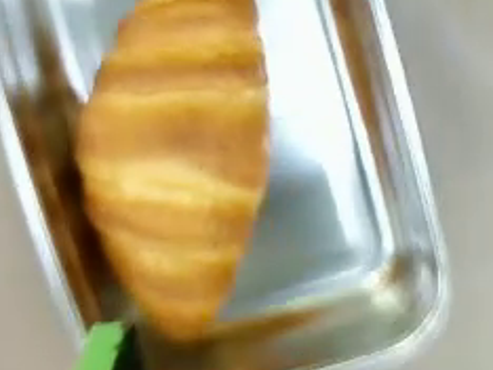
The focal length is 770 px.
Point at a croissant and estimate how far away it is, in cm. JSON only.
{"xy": [173, 127], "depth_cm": 24.6}
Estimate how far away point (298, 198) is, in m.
0.298
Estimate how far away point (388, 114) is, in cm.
25.9
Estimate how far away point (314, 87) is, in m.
0.292
